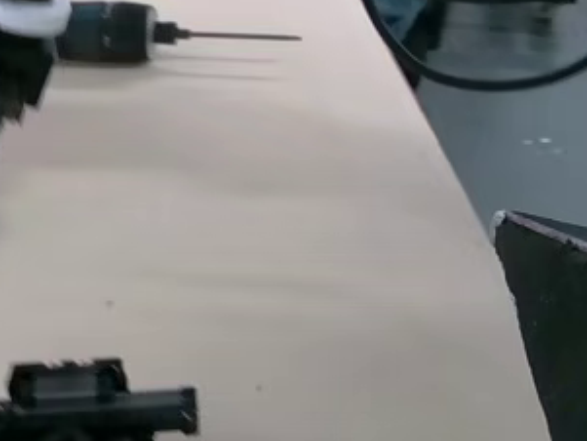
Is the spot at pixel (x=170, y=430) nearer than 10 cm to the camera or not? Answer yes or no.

No.

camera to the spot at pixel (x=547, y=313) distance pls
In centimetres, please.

Roughly 9.4 cm.

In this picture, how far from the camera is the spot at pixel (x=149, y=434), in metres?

Roughly 0.229 m.

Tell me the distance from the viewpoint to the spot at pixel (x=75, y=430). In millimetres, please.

Roughly 222 mm.

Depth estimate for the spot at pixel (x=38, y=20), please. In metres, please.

Roughly 0.300 m.

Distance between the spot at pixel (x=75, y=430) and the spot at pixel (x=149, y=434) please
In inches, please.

Roughly 0.9 in.

